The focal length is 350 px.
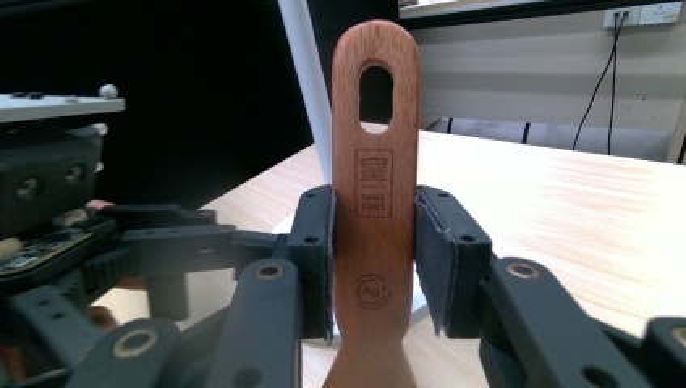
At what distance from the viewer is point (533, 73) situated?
130.3 cm

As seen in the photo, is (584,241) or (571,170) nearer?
(584,241)

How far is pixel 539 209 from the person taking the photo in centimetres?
35.5

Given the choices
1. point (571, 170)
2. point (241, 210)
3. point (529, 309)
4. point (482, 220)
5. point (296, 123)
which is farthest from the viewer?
point (296, 123)

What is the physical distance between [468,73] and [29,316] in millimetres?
1595

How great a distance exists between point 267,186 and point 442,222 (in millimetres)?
478

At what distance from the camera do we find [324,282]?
7.1 cm

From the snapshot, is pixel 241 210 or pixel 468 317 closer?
pixel 468 317

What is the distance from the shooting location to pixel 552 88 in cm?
128.2

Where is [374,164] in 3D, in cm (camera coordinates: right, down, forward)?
(0.8, -0.7, 8.7)

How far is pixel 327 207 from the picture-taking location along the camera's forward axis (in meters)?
0.083

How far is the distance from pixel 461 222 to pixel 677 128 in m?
1.466

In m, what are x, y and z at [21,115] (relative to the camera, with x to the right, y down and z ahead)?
(-0.120, -0.029, 0.131)

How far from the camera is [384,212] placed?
0.089m

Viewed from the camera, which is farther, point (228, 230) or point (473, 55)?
point (473, 55)

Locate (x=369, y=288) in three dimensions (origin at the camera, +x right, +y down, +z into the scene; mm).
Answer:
(7, 25, 93)

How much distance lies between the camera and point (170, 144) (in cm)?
83.1

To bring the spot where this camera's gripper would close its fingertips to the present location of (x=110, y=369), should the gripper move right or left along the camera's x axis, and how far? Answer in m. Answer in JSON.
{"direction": "left", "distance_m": 0.039}

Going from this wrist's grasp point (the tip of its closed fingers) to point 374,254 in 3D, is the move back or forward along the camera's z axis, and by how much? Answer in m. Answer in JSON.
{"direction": "back", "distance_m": 0.021}

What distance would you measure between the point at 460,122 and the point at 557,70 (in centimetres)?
50.8

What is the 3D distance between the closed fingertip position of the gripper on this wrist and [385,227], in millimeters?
22

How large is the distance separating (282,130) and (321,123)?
0.765 meters

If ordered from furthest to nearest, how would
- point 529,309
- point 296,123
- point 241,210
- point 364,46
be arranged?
point 296,123, point 241,210, point 364,46, point 529,309

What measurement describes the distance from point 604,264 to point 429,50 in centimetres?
143.6

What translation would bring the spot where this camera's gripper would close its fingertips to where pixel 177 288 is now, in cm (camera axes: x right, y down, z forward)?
(-9.1, 4.1, 6.1)

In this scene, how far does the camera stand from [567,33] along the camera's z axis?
3.849 feet

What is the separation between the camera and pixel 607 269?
27.5 cm
